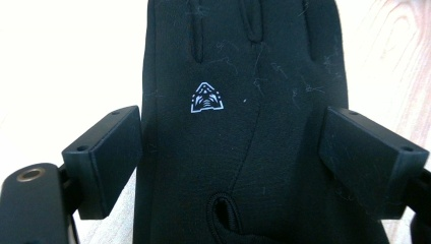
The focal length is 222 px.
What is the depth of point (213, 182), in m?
0.095
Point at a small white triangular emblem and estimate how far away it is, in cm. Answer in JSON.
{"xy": [206, 96], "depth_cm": 10.7}
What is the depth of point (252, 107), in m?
0.105
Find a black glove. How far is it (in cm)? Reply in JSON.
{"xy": [239, 77], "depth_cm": 11.2}
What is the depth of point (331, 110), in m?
0.093
